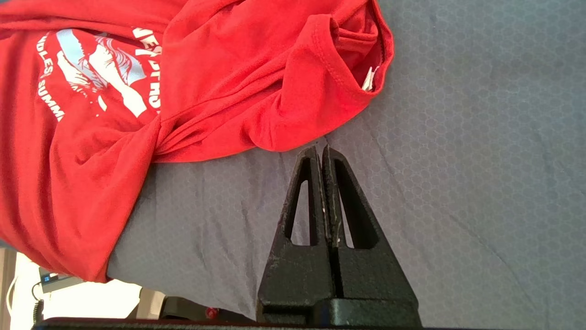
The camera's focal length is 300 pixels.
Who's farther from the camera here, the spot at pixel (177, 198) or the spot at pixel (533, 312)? the spot at pixel (177, 198)
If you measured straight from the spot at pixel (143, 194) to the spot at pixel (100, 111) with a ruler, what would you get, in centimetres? 10.0 cm
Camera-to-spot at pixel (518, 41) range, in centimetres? 20.9 cm
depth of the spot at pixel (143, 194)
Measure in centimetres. 31.4 cm
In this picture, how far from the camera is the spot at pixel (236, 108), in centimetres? 25.5 cm
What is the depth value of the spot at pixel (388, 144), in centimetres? 23.5 cm
